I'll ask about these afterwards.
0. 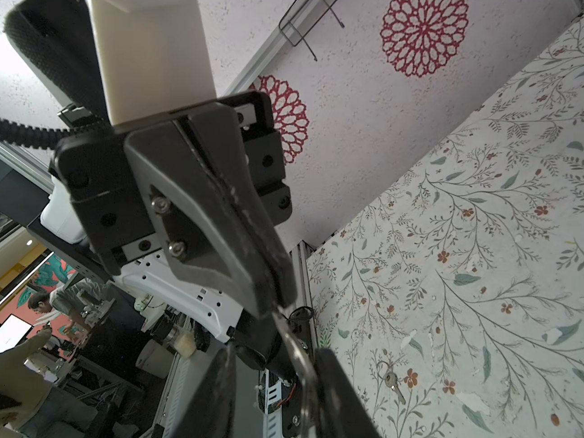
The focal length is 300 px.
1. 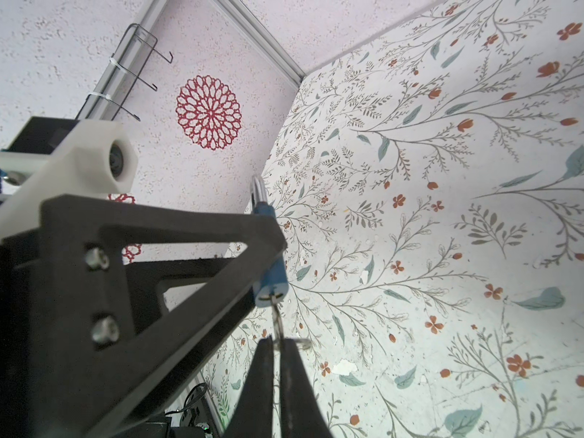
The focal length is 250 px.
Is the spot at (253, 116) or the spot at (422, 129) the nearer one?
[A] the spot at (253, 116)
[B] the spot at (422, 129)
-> B
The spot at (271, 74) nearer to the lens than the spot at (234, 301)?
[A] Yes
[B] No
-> B
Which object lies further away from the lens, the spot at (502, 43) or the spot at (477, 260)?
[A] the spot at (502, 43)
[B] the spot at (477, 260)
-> A
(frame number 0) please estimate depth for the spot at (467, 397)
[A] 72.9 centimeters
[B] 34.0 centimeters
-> B
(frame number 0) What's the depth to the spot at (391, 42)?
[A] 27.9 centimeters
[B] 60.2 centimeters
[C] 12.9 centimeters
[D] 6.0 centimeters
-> B
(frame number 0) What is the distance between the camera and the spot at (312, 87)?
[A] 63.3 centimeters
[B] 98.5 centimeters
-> A
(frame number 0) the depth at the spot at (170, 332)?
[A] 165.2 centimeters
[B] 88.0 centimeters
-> B
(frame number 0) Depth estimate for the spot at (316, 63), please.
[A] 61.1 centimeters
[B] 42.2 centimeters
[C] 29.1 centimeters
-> A
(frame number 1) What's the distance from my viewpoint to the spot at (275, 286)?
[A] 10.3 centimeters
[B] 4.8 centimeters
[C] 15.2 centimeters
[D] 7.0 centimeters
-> A
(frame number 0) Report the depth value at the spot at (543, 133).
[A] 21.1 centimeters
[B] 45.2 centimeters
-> B
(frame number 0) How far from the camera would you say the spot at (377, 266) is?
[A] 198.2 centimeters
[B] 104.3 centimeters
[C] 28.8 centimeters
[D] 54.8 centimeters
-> D
